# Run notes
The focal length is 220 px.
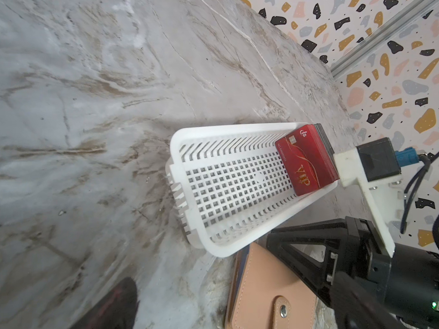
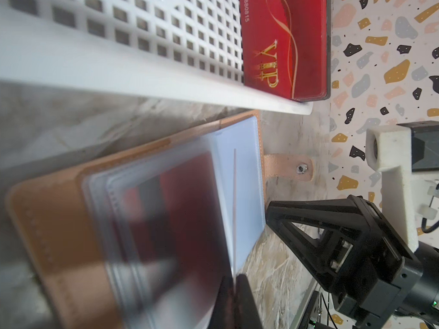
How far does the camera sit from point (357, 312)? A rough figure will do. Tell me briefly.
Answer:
Roughly 16 centimetres.
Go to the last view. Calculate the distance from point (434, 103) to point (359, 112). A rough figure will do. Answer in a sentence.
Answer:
It comes to 16 centimetres.
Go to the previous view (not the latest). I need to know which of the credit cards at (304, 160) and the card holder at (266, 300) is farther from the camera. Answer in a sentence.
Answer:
I think the credit cards.
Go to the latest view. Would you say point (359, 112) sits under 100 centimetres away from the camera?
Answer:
Yes
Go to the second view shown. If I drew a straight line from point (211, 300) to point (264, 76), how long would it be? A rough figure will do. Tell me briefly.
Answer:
About 14 centimetres, straight-line.
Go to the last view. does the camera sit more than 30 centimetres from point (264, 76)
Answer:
No
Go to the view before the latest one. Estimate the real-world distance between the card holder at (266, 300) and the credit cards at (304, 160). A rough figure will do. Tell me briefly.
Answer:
About 18 centimetres apart.
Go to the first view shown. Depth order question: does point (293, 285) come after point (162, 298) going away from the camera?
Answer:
Yes
